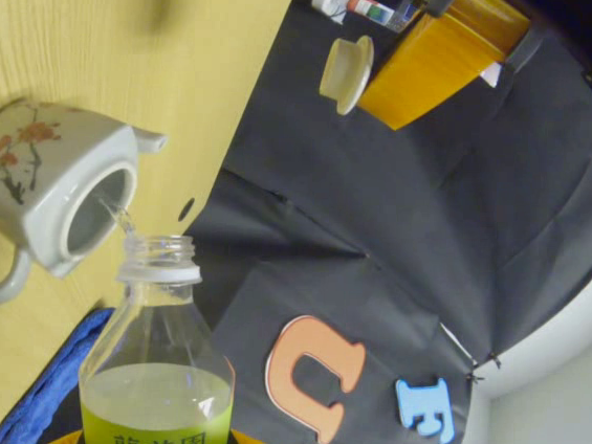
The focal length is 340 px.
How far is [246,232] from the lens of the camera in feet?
3.230

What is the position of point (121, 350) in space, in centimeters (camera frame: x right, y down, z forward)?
(-5.6, 4.8, 9.2)

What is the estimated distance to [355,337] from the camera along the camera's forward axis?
956 mm

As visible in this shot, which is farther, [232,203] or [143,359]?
[232,203]

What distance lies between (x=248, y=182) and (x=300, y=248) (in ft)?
0.957

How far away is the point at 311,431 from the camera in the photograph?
68.1 cm

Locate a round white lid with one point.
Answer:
(347, 70)

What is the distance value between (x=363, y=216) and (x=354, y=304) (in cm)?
31.8

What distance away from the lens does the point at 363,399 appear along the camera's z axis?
845 mm

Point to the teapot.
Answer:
(45,184)

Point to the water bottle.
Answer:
(157, 396)

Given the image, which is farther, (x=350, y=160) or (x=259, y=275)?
(x=350, y=160)

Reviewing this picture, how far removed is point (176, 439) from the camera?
0.260 ft

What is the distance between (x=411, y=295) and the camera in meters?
1.267

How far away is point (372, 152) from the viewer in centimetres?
94.7

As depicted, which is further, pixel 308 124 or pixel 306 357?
pixel 308 124

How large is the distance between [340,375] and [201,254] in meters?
0.531

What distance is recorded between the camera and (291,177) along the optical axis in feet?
3.517

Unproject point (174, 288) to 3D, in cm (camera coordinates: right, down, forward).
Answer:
(-4.1, 2.6, 10.7)

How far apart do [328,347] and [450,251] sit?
597mm
